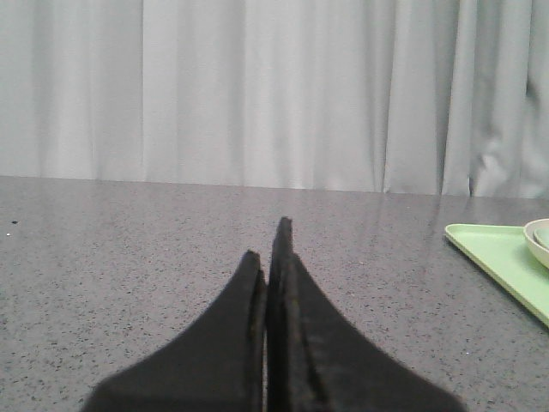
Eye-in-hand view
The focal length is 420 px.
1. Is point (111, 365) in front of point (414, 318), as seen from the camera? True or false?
True.
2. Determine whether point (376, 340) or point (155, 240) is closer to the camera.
Point (376, 340).
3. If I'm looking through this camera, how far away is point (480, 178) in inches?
30.9 inches.
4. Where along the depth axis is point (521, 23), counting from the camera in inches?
28.1 inches.
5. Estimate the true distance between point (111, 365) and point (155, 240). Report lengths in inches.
8.8 inches.
